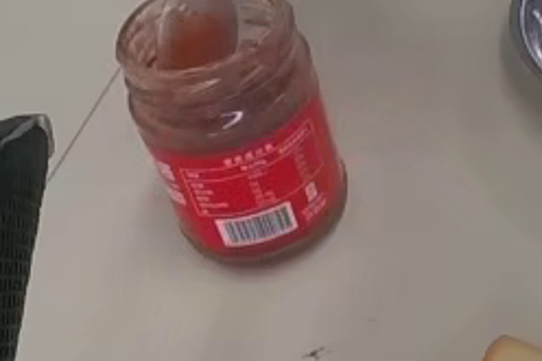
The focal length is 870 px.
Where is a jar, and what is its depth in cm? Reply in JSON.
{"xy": [234, 130], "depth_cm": 24.2}
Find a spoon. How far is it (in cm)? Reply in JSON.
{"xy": [199, 20], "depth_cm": 25.3}
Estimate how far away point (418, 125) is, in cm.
31.1
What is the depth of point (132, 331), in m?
0.270
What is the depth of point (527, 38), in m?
0.300
